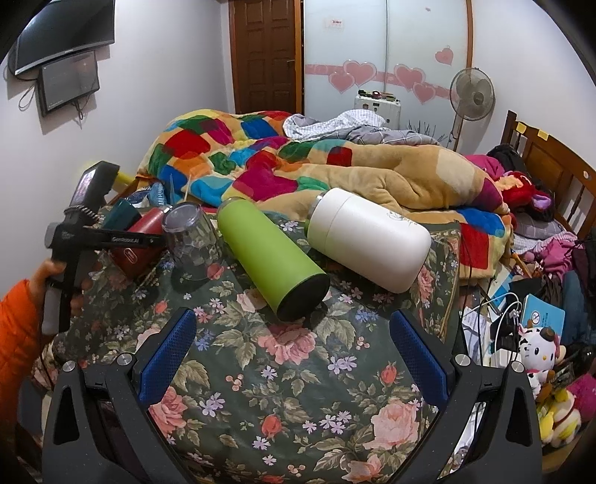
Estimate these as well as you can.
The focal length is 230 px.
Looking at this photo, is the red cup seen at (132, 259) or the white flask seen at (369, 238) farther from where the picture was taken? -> The red cup
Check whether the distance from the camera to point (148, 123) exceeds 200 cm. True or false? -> False
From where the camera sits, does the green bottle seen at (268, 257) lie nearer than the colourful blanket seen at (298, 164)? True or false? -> True
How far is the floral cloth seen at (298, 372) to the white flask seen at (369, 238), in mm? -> 154 mm
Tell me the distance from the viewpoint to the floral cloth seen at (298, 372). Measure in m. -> 0.204 m
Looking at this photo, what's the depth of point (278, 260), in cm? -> 22.7 cm
